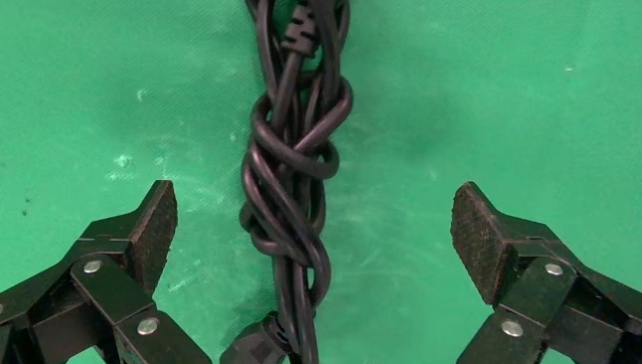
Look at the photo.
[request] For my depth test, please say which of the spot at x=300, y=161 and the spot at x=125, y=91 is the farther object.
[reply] The spot at x=125, y=91
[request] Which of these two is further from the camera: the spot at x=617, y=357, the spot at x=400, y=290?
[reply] The spot at x=400, y=290
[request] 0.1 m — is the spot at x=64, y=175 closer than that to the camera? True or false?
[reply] False
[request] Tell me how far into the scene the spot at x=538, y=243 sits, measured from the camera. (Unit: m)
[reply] 0.124 m
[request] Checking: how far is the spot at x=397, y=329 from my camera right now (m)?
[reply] 0.228 m
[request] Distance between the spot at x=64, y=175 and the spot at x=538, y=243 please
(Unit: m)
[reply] 0.189 m
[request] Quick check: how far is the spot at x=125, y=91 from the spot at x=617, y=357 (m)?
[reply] 0.188 m
